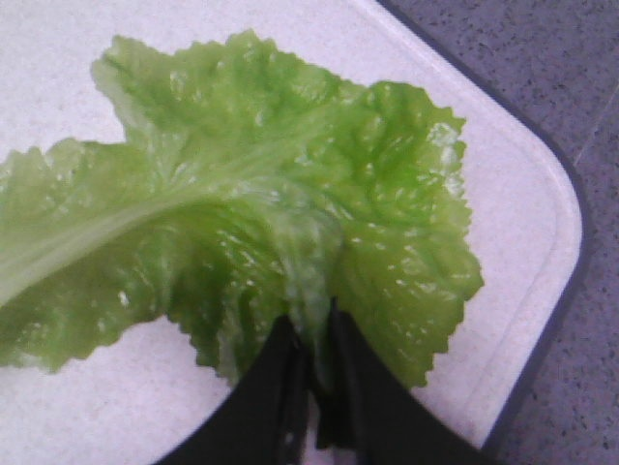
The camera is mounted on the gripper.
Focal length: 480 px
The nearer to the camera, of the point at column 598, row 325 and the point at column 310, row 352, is the point at column 310, row 352.
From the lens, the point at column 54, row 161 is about 130 mm away.
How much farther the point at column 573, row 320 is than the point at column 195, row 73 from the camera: 26 mm.
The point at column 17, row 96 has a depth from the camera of 138 mm.
